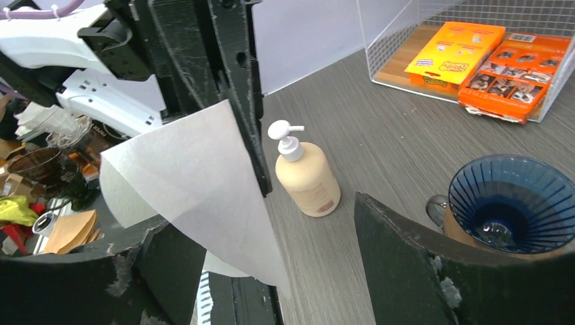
Question: I need to line up with the dark blue ribbed cone dripper at pixel [512, 194]. How far sideways? Tell me briefly.
Answer: It's 8.9in to the right.

Question: tcp to the dark blue ribbed cone dripper at pixel [512, 194] along the approach axis, how far
Tell me briefly.
Answer: Roughly 3.1in.

